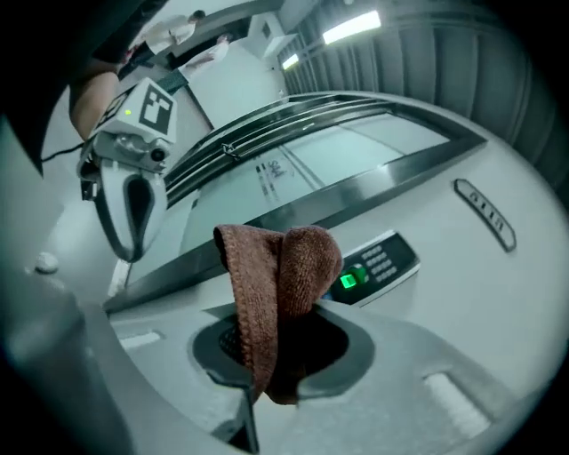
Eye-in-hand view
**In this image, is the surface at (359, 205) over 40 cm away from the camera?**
no

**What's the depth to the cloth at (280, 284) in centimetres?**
It's about 6.1 cm away.

